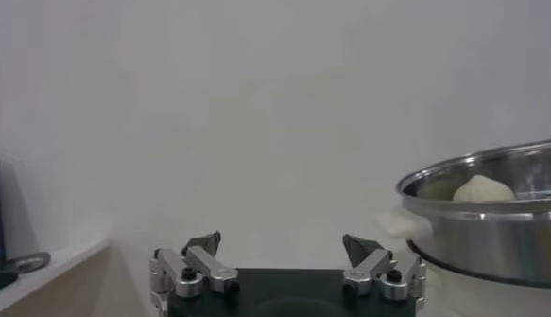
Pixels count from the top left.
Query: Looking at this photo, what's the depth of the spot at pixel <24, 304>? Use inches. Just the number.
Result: 24.8
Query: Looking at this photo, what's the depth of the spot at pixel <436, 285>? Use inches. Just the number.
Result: 13.7
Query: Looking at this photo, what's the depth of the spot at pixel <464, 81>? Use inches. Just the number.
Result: 25.5
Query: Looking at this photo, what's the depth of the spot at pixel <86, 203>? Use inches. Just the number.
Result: 26.4
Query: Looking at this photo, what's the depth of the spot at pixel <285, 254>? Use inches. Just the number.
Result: 26.4
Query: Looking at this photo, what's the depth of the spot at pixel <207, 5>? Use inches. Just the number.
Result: 25.4
